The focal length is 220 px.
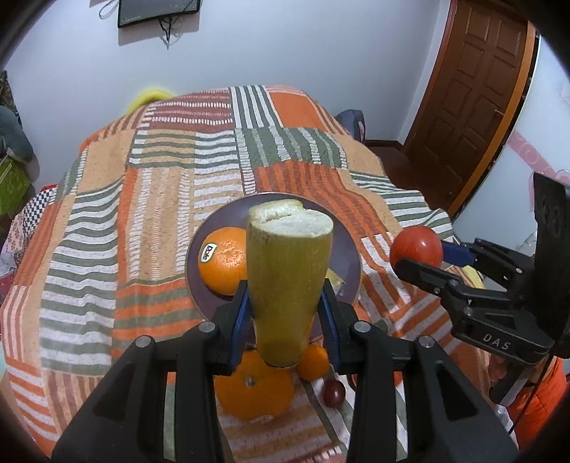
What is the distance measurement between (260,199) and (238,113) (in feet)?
0.908

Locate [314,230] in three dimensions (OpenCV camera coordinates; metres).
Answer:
(0.010, 0.000, 0.078)

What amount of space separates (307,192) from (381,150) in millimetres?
1868

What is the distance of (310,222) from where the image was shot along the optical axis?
8.3cm

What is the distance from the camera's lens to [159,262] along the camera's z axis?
0.225m

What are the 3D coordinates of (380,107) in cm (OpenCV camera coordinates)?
(79.5, -103.1, 151.8)

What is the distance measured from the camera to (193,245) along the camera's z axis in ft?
0.763

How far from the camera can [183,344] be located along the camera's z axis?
0.062 meters

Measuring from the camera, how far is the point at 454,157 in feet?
4.541

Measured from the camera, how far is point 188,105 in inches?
15.83

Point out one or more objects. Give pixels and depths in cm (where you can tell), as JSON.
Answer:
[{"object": "brown door", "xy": [470, 89]}, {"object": "dark plum", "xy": [334, 392], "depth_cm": 14.5}, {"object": "purple plate", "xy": [351, 256], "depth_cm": 24.3}, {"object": "striped patchwork blanket", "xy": [160, 199], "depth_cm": 26.8}]

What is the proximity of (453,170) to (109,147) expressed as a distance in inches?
84.24

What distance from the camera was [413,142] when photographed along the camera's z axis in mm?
1754

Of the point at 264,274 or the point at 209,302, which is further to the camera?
the point at 209,302

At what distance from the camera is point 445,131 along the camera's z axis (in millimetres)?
1391

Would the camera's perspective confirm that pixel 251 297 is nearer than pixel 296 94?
Yes

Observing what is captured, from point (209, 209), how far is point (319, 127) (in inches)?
13.38

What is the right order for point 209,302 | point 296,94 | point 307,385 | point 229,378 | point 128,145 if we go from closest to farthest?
point 229,378
point 307,385
point 209,302
point 128,145
point 296,94
